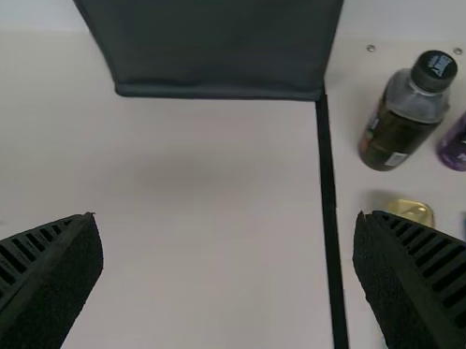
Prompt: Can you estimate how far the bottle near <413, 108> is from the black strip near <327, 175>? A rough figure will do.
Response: I get 14 cm.

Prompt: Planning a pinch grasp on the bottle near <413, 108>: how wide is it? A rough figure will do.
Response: Something like 7 cm.

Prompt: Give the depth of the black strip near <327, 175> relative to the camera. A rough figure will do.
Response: About 49 cm from the camera.

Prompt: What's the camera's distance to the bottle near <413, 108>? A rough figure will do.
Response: About 38 cm from the camera.

